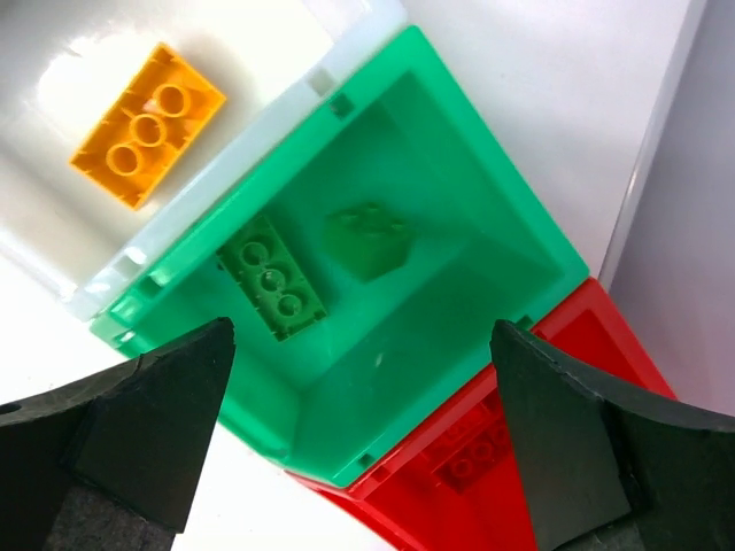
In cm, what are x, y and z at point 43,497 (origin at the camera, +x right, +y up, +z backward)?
(-5.0, -3.4, -6.7)

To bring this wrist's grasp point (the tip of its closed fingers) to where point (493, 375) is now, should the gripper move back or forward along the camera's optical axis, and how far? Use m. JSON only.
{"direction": "forward", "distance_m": 0.042}

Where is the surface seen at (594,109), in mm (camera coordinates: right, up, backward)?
(119, 90, -245)

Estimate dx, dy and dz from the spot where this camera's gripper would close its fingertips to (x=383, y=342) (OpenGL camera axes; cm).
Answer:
(0.9, -1.9, -9.5)

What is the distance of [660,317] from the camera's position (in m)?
0.267

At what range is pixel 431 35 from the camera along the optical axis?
8.62 inches

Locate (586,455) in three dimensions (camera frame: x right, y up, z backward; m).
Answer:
(0.038, -0.033, -0.081)

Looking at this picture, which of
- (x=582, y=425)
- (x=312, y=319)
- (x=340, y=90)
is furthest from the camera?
(x=312, y=319)

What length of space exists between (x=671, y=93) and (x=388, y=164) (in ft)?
0.561

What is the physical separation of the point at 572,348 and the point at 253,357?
16.3cm

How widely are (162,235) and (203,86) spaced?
77mm

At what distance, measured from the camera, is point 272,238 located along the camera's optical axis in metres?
0.225

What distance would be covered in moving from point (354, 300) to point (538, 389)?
6.10 inches

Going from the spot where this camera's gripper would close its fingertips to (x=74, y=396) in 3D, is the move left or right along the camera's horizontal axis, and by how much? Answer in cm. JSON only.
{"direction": "left", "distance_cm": 5.2}

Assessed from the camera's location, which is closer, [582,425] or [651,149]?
[582,425]

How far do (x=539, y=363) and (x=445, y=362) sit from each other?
92mm

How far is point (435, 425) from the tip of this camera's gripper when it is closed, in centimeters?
7.2

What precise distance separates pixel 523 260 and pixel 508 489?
15.0 centimetres

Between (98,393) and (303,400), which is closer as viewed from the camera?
(98,393)

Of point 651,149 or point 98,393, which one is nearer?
point 98,393

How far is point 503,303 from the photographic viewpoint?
19.6 centimetres

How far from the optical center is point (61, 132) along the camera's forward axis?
20.1 centimetres

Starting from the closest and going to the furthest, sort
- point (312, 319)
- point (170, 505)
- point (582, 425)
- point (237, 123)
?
point (582, 425)
point (170, 505)
point (237, 123)
point (312, 319)

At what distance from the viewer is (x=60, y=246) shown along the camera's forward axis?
0.614ft

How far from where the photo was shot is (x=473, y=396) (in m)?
0.192

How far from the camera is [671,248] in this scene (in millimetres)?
264

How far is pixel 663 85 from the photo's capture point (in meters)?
0.249
